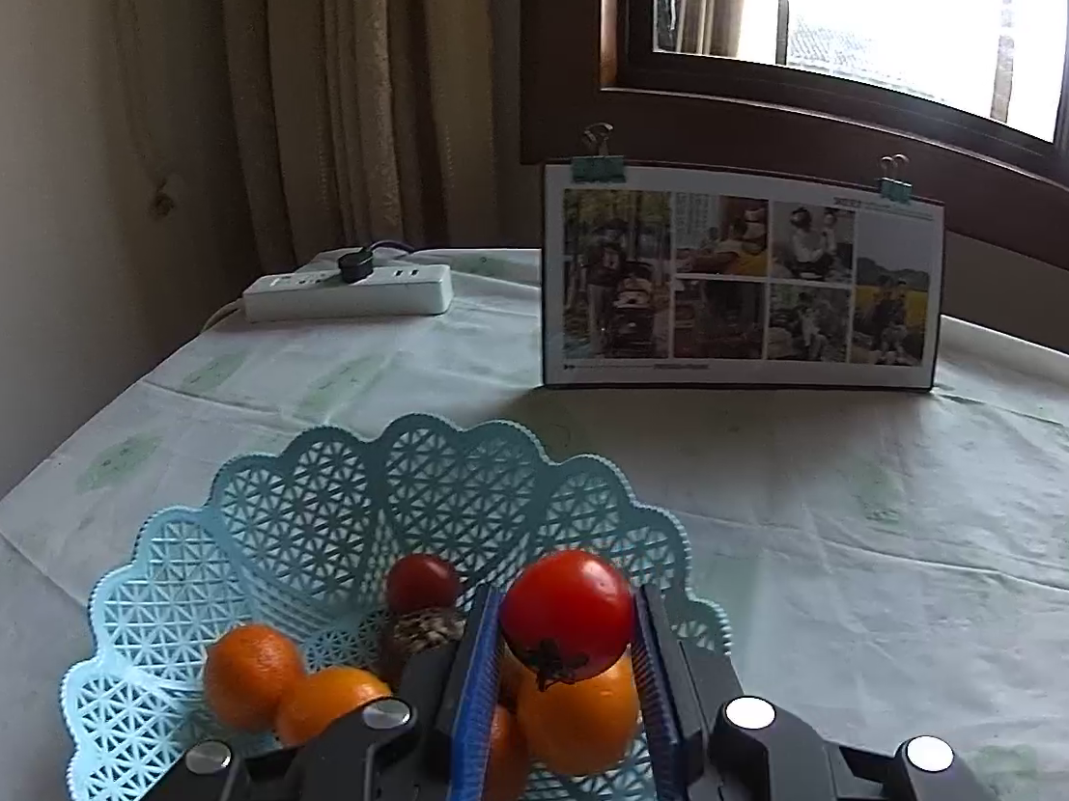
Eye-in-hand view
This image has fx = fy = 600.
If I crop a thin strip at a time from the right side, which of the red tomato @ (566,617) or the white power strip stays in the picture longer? the white power strip
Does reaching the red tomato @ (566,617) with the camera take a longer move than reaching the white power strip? no
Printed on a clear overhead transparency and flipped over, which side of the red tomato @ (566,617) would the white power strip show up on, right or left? right
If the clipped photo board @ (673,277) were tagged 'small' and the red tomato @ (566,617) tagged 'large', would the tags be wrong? yes
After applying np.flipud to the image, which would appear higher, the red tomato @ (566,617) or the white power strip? the red tomato
